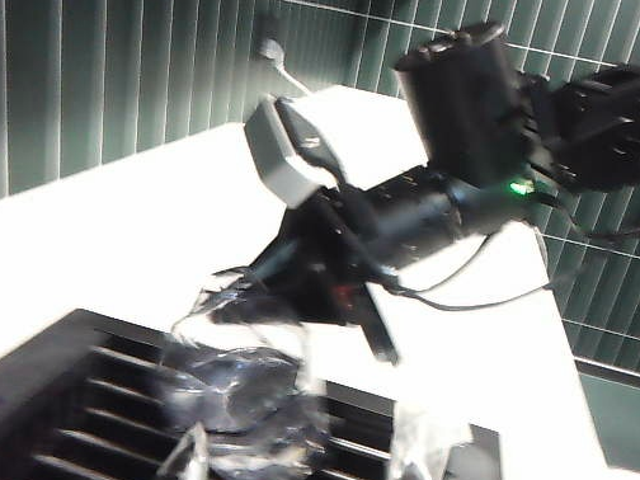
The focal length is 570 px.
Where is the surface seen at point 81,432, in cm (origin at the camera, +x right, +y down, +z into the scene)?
(-19.7, 16.0, 49.4)

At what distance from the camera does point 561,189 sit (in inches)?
13.24

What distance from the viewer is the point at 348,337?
0.587 meters

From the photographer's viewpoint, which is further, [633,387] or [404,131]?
[633,387]

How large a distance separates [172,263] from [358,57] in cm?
153.2

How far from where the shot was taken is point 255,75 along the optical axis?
3.883ft

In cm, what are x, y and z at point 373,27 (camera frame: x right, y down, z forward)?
(18.5, -72.9, 196.5)

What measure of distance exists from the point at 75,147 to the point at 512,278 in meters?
0.587

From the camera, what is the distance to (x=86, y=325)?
1.694 ft

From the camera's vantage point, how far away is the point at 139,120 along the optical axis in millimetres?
801

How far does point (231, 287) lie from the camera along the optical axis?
0.339 m

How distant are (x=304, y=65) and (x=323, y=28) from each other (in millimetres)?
167

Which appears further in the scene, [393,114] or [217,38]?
[393,114]

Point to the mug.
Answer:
(243,386)

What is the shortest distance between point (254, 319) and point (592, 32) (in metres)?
1.871

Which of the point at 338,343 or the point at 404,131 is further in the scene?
the point at 404,131

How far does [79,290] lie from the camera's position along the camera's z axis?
1.899ft

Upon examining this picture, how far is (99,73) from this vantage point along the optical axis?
0.690 meters
